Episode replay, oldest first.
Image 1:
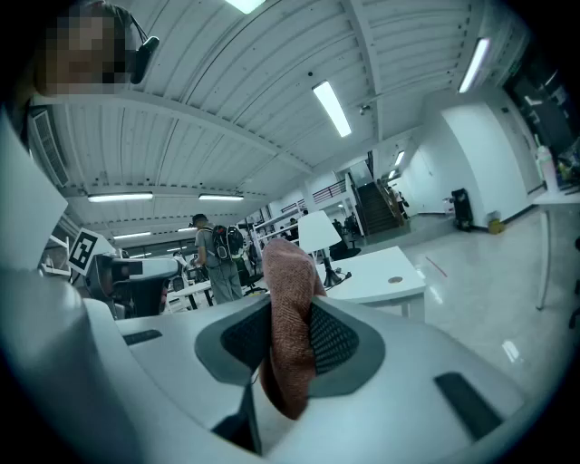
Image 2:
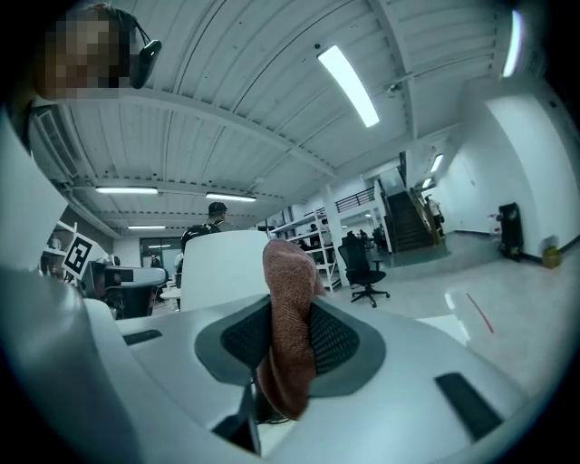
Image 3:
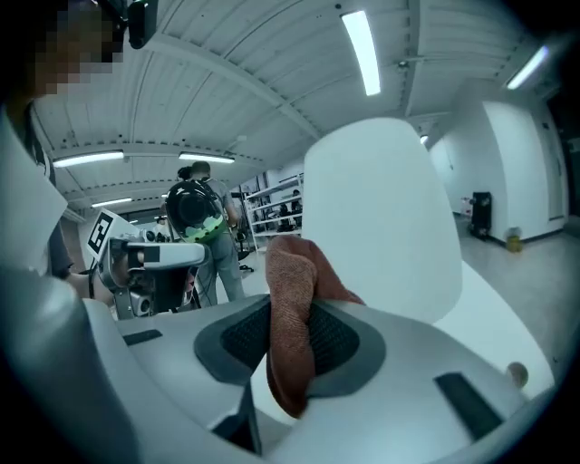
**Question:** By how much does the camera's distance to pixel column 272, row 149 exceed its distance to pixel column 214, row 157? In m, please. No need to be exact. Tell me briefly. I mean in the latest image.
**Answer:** 1.1 m behind.

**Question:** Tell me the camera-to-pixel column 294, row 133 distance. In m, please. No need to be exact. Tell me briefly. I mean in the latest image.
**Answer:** Maybe 2.9 m.

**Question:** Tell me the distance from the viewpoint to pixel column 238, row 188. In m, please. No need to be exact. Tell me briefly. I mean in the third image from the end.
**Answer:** Close to 3.8 m.

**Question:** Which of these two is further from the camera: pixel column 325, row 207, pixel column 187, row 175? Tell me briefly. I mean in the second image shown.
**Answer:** That would be pixel column 325, row 207.

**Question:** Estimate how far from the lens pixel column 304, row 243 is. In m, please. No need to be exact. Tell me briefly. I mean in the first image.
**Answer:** Maybe 0.7 m.

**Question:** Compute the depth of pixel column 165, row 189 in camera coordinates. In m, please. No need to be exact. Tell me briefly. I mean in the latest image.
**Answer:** Close to 3.6 m.

